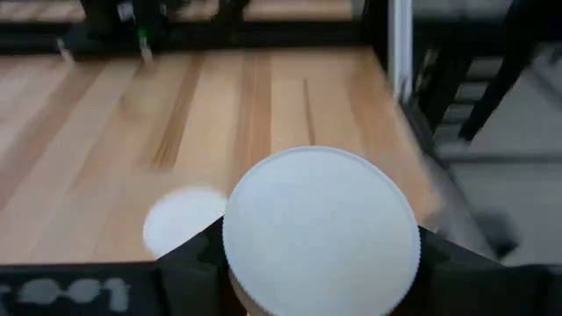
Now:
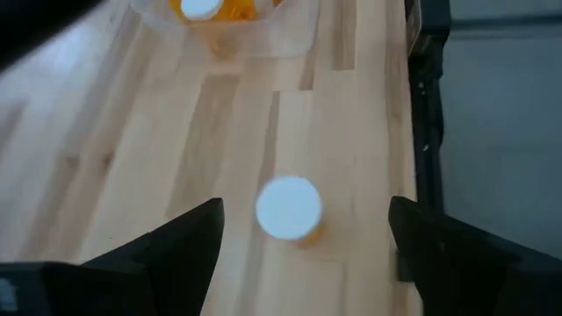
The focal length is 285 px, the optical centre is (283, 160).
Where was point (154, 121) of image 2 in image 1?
out of view
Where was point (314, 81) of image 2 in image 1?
out of view
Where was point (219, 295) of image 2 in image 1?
out of view
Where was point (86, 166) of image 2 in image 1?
out of view
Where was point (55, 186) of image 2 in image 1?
out of view
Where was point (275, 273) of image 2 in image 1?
out of view
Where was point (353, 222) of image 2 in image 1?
out of view
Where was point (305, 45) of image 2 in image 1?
out of view
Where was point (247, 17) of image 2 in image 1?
out of view
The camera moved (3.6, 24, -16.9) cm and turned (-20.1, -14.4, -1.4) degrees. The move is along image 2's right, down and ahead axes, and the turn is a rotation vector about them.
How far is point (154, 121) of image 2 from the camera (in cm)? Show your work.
In image 1: out of view, so can't triangulate
Depth ≈ 34.0 cm
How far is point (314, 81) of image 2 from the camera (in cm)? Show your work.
In image 1: out of view, so can't triangulate
Depth ≈ 31.4 cm
